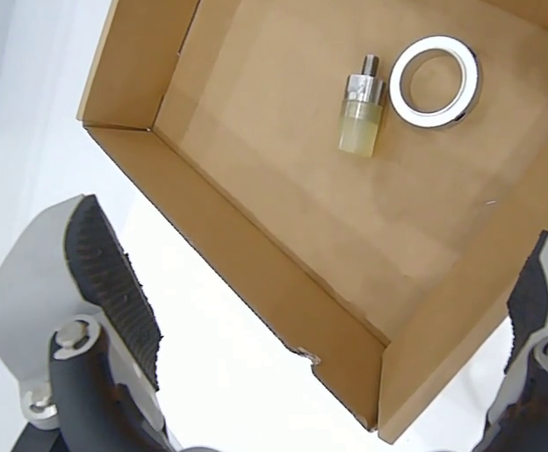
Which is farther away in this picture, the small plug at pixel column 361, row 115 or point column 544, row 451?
the small plug at pixel column 361, row 115
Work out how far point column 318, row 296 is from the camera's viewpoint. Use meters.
0.282 meters
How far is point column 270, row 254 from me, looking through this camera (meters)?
0.298 meters
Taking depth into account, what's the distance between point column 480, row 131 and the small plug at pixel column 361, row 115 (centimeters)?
6.9 centimeters
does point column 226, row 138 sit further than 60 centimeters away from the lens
no
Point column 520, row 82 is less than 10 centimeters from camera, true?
no
